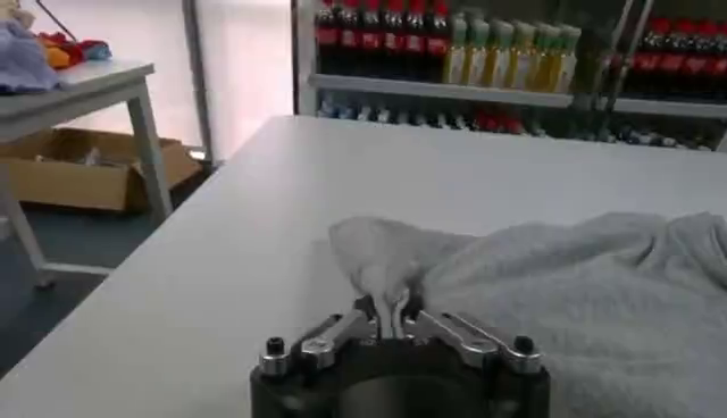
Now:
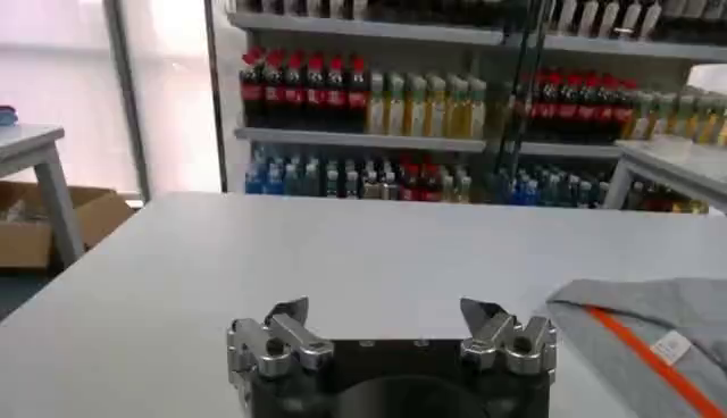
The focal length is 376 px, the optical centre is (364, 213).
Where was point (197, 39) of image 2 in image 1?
out of view
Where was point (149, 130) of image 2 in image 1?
[213, 81]
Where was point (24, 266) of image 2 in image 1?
[103, 208]
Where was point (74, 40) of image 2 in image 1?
out of view
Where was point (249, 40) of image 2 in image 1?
out of view
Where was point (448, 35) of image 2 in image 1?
out of view
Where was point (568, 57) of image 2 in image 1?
[675, 2]
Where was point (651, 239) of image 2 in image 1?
out of view
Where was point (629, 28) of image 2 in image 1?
out of view
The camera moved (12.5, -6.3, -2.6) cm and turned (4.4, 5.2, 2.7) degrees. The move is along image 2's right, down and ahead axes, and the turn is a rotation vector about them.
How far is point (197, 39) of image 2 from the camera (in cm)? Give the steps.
In image 1: out of view, so can't triangulate
Depth ~ 176.5 cm
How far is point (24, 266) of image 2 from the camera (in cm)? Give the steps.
In image 1: (103, 208)
Lens distortion: small
Corrected for the turn = (103, 208) rotated by (-4.4, -5.2, -2.7) degrees = (49, 252)
Shift in x = 49 - 24 = 25 px
Pixels from centre = 49 - 364 = -315 px
Depth = (focal length * move right - pixels from centre * move ahead) / shift = (376 * 12.5 - (-315) * (-2.6)) / 25 = (4700 - 819) / 25 = 3881 / 25 = 155.2 cm
